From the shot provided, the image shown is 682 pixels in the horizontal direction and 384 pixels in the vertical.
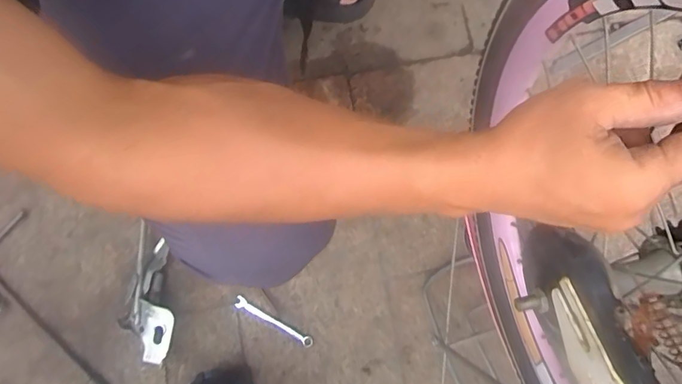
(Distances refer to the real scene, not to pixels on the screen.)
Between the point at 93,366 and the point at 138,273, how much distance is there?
0.405 ft

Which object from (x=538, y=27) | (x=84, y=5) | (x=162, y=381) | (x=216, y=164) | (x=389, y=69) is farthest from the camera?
(x=389, y=69)

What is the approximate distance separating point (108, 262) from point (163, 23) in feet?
1.306

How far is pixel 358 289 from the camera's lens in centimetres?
61.7

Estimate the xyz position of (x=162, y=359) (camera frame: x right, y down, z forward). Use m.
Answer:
(-0.215, 0.201, 0.572)

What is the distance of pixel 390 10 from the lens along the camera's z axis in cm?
69.1

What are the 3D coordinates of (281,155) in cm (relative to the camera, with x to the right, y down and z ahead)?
(-3.1, -1.9, 24.7)

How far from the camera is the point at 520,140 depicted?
237 mm

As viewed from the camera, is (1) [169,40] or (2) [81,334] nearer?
(1) [169,40]

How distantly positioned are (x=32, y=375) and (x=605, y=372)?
606mm

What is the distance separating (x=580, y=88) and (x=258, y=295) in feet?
1.573

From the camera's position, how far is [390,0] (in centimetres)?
69.4

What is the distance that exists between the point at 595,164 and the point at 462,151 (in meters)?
0.062

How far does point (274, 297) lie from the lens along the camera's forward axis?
611 millimetres

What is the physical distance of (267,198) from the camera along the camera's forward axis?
251 millimetres

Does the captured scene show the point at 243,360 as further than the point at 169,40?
Yes

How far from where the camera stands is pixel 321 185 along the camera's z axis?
0.824 ft

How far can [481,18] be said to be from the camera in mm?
687

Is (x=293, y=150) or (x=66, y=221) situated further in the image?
(x=66, y=221)

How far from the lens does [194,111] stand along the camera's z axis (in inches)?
10.02

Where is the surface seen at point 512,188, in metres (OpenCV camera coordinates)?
(0.087, -0.002, 0.242)

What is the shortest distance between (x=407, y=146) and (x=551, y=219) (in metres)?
0.084

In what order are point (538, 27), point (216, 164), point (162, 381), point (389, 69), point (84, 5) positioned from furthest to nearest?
point (389, 69)
point (162, 381)
point (538, 27)
point (84, 5)
point (216, 164)
